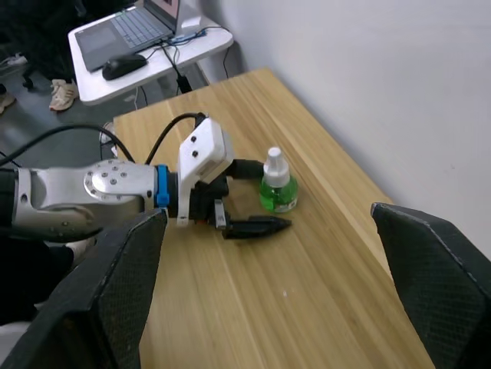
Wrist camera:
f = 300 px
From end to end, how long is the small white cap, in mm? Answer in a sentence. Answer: In the real world, the longest dimension of the small white cap is about 43 mm.
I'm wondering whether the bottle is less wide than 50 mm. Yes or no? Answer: yes
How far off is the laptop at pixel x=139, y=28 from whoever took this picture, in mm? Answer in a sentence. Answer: The estimated depth of the laptop at pixel x=139, y=28 from the camera is 864 mm.
